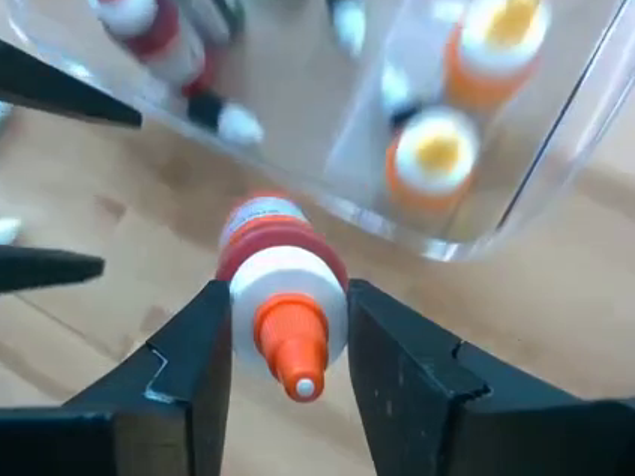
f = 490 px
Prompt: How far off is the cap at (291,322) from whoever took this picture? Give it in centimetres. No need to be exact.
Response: Roughly 10 centimetres

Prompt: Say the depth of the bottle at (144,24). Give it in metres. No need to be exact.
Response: Roughly 0.22 metres

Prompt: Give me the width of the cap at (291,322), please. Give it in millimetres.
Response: Roughly 13 millimetres

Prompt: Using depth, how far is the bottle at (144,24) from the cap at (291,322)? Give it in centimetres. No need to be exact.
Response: Roughly 18 centimetres

